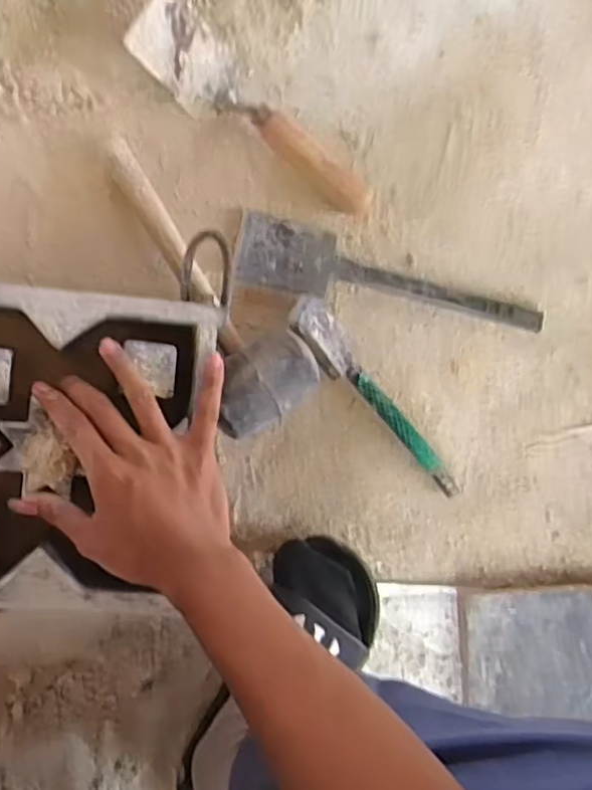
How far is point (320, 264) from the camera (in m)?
0.642
